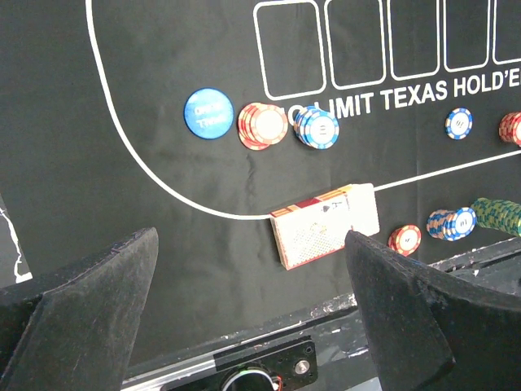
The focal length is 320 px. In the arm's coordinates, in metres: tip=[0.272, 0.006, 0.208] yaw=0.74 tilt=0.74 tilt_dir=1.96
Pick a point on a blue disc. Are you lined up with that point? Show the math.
Blue disc: pixel (208, 109)
Where the gripper would land if lowered straight down: (195, 182)
Error right in the picture ≈ 0.014 m
Error up in the picture ≈ 0.072 m
Picture right, in the arm's axes = (cos(yaw), sin(yaw)) = (cos(0.74), sin(0.74)) = (0.738, 0.674)
Picture up, in the arm's axes = (-sin(yaw), cos(yaw)) = (-0.674, 0.738)
Move = error right × picture right + error up × picture up = 0.014 × (0.738, 0.674) + 0.072 × (-0.674, 0.738) = (-0.038, 0.063) m
Target = tip + move = (0.272, 0.006) + (-0.038, 0.063) = (0.234, 0.069) m
Distance to move = √((-0.038)² + 0.063²) = 0.074 m
Lined up (within 0.02 m)? 0.074 ≥ 0.02, so no
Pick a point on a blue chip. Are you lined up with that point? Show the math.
Blue chip: pixel (458, 124)
Where the gripper would land if lowered straight down: (195, 182)
Error right in the picture ≈ 0.340 m
Error up in the picture ≈ 0.066 m
Picture right, in the arm's axes = (cos(yaw), sin(yaw)) = (cos(0.74), sin(0.74)) = (0.738, 0.674)
Picture up, in the arm's axes = (-sin(yaw), cos(yaw)) = (-0.674, 0.738)
Move = error right × picture right + error up × picture up = 0.340 × (0.738, 0.674) + 0.066 × (-0.674, 0.738) = (0.206, 0.278) m
Target = tip + move = (0.272, 0.006) + (0.206, 0.278) = (0.478, 0.284) m
Distance to move = √(0.206² + 0.278²) = 0.346 m
Lined up (within 0.02 m)? 0.346 ≥ 0.02, so no
